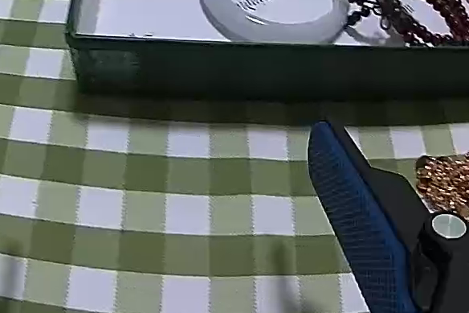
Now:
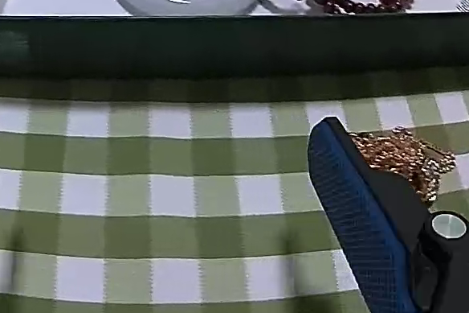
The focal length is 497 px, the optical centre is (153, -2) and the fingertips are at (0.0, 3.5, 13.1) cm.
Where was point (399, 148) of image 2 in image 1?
out of view
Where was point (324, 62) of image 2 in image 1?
[401, 89]
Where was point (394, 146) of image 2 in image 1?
out of view
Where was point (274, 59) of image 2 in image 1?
[355, 85]
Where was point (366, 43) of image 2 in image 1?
[437, 73]
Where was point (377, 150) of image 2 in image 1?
[455, 173]
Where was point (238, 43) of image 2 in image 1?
[321, 69]
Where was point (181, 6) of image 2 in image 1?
[273, 32]
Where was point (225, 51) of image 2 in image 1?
[310, 77]
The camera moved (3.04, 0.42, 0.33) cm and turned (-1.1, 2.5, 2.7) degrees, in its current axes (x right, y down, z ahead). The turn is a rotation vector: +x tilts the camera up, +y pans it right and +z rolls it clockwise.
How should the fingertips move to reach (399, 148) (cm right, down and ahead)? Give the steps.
Same point in image 1: out of view, so can't triangulate
Estimated depth: about 15.2 cm
Right of the camera: about 8.6 cm
Down from the camera: about 5.2 cm
Offset = (right, down, depth) - fingertips = (8.6, 5.2, 15.2) - (0.0, 3.5, 13.1) = (8.6, 1.7, 2.1) cm
Would closing now pinch that exact spot? no
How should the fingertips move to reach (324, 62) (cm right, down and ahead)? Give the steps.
Same point in image 1: (401, 89)
Lens distortion: too large to triangulate
Estimated depth: about 17.7 cm
Right of the camera: about 6.4 cm
Down from the camera: about 2.4 cm
Offset = (right, down, depth) - fingertips = (6.4, 2.4, 17.7) - (0.0, 3.5, 13.1) = (6.4, -1.1, 4.6) cm
Would closing now pinch that exact spot? no
